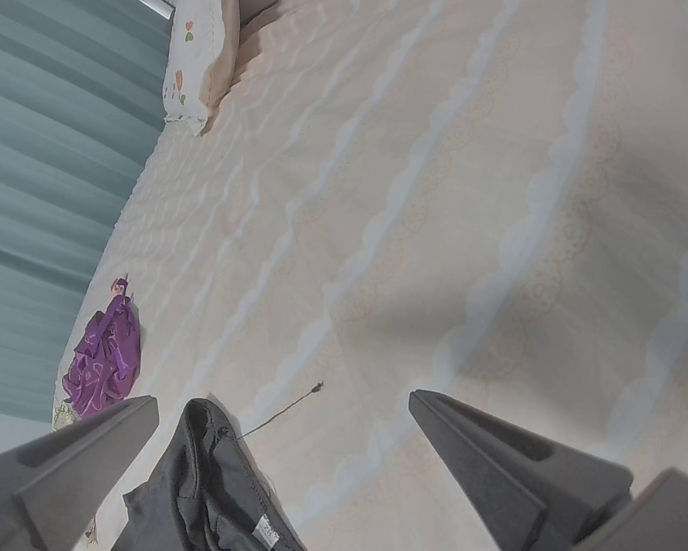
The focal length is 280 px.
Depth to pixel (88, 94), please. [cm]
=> 80.2
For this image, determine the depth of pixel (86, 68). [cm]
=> 73.2
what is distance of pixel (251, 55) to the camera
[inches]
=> 18.0
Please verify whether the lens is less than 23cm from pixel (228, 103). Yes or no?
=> no
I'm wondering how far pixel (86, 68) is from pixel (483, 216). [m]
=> 1.665
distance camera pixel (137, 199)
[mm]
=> 738
